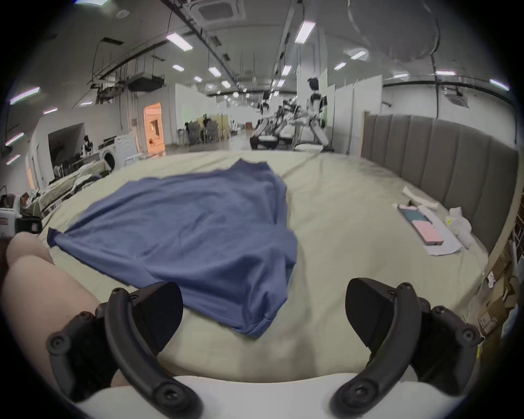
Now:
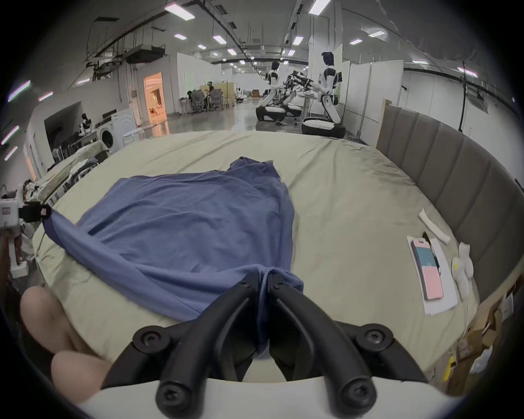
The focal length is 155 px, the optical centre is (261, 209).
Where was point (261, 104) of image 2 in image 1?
[255, 134]
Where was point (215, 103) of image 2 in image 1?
[211, 135]
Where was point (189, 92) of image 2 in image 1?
[186, 124]
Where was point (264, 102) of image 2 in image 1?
[257, 131]
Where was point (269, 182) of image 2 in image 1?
[264, 173]
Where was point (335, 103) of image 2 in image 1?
[322, 126]
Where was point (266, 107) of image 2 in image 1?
[259, 137]
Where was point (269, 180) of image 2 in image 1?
[264, 172]
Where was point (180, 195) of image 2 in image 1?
[187, 185]
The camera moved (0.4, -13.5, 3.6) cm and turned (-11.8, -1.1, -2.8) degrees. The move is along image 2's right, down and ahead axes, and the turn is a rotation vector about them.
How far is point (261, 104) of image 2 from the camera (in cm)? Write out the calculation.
Match in image 1: (255, 134)
Lens distortion: too large to triangulate
Depth by eye ≈ 327.2 cm
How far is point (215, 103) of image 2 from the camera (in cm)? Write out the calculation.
Match in image 1: (211, 135)
Lens distortion: too large to triangulate
Depth by eye ≈ 548.8 cm
